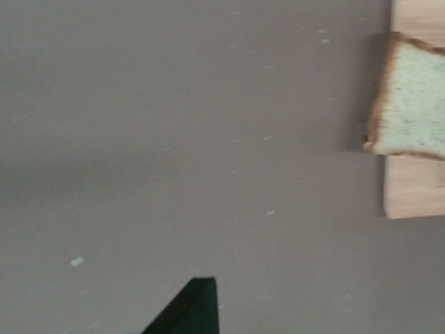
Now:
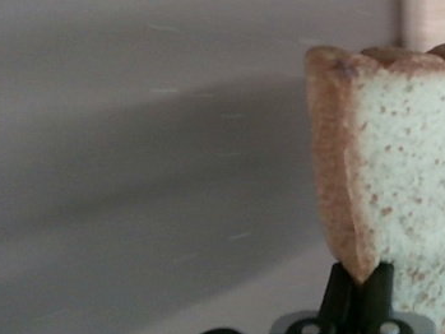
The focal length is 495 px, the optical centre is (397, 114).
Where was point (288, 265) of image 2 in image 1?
[296, 165]
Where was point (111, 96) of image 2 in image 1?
[208, 44]
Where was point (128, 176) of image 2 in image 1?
[211, 87]
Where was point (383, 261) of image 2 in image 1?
moved
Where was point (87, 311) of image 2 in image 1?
[184, 152]
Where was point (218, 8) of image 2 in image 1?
[268, 5]
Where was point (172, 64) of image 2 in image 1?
[240, 32]
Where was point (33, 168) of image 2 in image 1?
[170, 73]
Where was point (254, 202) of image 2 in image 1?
[278, 119]
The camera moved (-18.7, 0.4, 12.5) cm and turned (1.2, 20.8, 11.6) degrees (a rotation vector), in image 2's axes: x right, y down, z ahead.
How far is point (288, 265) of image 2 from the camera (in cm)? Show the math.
Same point in image 1: (296, 165)
Lens distortion: small
Without the rotation = (296, 165) rotated by (-1.2, -20.8, -11.6) degrees = (101, 227)
Disparity in x = 101 - 288 = -187 px
Pixels from centre = 101 - 397 = -296 px
Depth = (focal length * move right - pixels from centre * move ahead) / disparity = (495 * (-18.7) - (-296) * 12.5) / (-187) = (-9256.5 - (-3700)) / (-187) = -5556.5 / (-187) = 29.7 cm
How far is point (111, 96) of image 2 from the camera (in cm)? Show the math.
Same point in image 1: (208, 44)
Lens distortion: small
Without the rotation = (208, 44) rotated by (-1.2, -20.8, -11.6) degrees = (-55, 109)
Disparity in x = -55 - 111 = -166 px
Pixels from centre = -55 - 397 = -452 px
Depth = (focal length * move right - pixels from centre * move ahead) / disparity = (495 * (-18.7) - (-452) * 12.5) / (-166) = (-9256.5 - (-5650)) / (-166) = -3606.5 / (-166) = 21.7 cm
